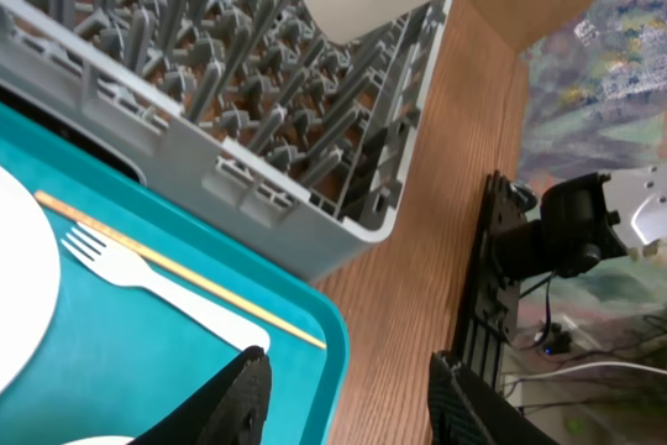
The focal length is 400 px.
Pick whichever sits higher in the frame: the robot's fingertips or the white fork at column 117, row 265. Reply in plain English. In the frame, the white fork at column 117, row 265 appears higher than the robot's fingertips.
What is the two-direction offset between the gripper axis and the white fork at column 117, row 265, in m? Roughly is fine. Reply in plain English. To line the gripper up with the white fork at column 117, row 265 in its own frame, it should move 0.16 metres to the left and 0.08 metres down.
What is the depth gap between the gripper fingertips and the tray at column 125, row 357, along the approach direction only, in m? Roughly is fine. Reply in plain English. The remaining forward travel before the fingers are even with the tray at column 125, row 357 is 0.13 metres.
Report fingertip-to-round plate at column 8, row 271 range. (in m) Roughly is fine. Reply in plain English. The straight-line distance between the gripper tips and the round plate at column 8, row 271 is 0.25 metres.
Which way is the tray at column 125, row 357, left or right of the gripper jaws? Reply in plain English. For alignment with the tray at column 125, row 357, the direction of travel is left.
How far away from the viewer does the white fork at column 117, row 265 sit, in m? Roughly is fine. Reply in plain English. The range from the camera to the white fork at column 117, row 265 is 0.28 metres.
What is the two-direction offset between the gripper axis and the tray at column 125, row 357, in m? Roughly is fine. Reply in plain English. The alignment correction needed for the tray at column 125, row 357 in the end effector's frame is 0.15 metres to the left and 0.12 metres down.
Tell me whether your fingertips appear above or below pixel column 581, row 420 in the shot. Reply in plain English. In the shot, the fingertips are above pixel column 581, row 420.
